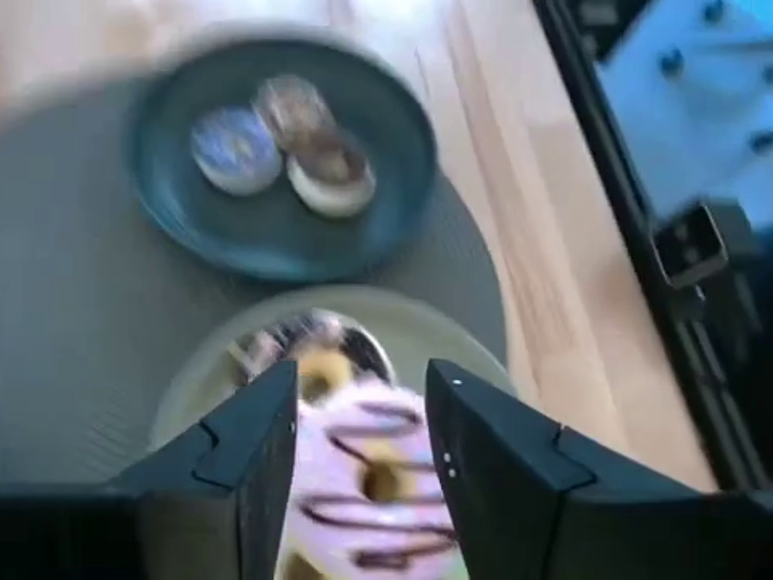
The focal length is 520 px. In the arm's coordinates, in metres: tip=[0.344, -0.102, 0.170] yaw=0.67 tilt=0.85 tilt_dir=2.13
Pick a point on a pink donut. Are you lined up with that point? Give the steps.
Pink donut: at (347, 434)
Going straight down, the gripper lands at: (309, 474)
Offset right in the image ~ 0.014 m
Offset up in the image ~ 0.014 m
Image right, in the arm's axes = (cos(yaw), sin(yaw)) = (cos(0.67), sin(0.67)) = (0.784, 0.621)
Image up, in the arm's axes = (-sin(yaw), cos(yaw)) = (-0.621, 0.784)
Move = offset right * image right + offset up * image up = 0.014 * (0.784, 0.621) + 0.014 * (-0.621, 0.784) = (0.002, 0.020) m
Goal = tip + move = (0.344, -0.102) + (0.002, 0.020) = (0.346, -0.082) m
Length of the move = sqrt(0.002**2 + 0.020**2) = 0.02010 m
Lined up (within 0.02 m)? 0.02010 >= 0.02, so no
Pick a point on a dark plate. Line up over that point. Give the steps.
Dark plate: at (256, 234)
Going straight down, the gripper lands at: (309, 474)
Offset right in the image ~ -0.027 m
Offset up in the image ~ 0.138 m
Image right, in the arm's axes = (cos(yaw), sin(yaw)) = (cos(0.67), sin(0.67)) = (0.784, 0.621)
Image up, in the arm's axes = (-sin(yaw), cos(yaw)) = (-0.621, 0.784)
Move = offset right * image right + offset up * image up = -0.027 * (0.784, 0.621) + 0.138 * (-0.621, 0.784) = (-0.107, 0.091) m
Goal = tip + move = (0.344, -0.102) + (-0.107, 0.091) = (0.237, -0.011) m
Length of the move = sqrt((-0.107)**2 + 0.091**2) = 0.140 m
Lined up before moving (within 0.02 m)? 0.140 >= 0.02, so no
